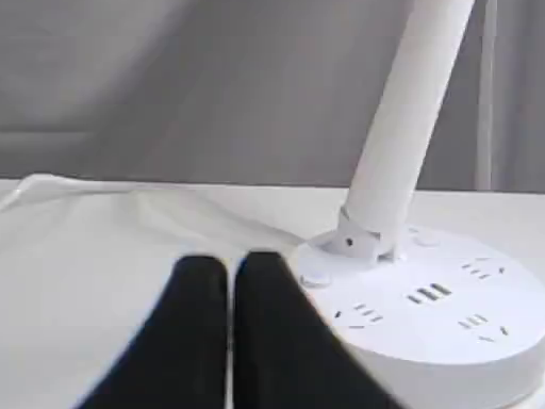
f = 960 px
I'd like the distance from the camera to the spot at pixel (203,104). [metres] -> 1.57 m
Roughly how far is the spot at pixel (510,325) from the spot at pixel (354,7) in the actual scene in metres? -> 1.06 m
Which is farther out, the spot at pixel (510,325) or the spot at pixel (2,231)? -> the spot at pixel (2,231)
